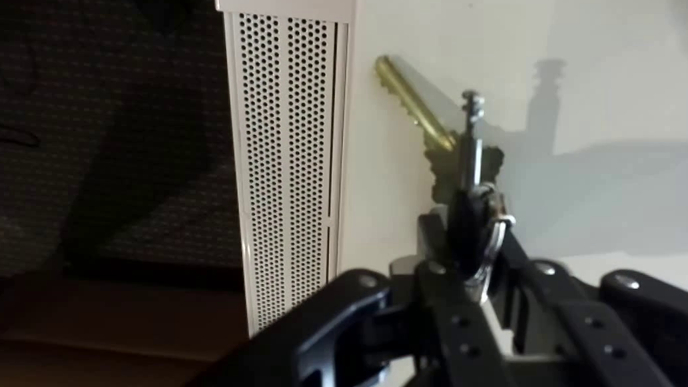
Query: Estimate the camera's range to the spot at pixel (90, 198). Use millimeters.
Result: 1156
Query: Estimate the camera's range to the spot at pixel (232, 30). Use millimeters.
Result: 312
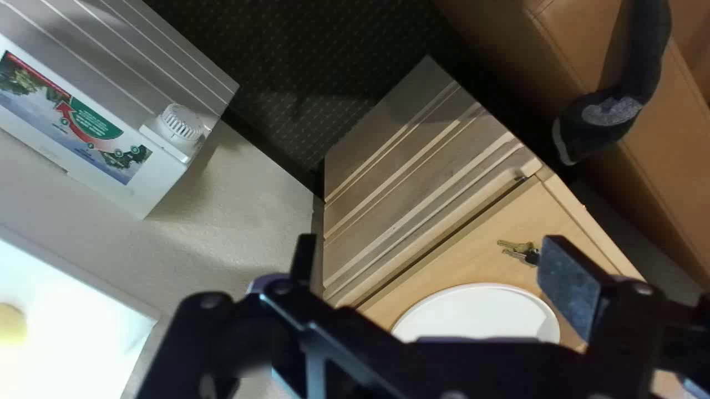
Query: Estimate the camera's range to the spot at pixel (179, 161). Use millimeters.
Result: 613
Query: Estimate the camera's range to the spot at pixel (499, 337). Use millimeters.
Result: 635
